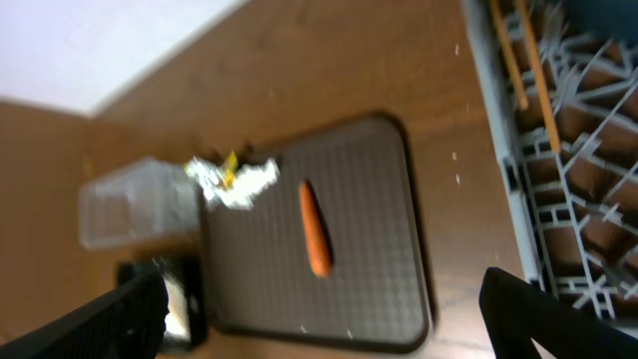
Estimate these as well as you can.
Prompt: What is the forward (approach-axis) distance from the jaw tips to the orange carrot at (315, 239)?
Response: 30.5 centimeters.

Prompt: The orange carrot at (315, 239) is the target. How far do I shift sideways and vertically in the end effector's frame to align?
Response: 0.3 centimeters left, 19.5 centimeters down.

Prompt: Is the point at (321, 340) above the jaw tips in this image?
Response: No.

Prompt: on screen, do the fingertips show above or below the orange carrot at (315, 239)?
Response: Below.

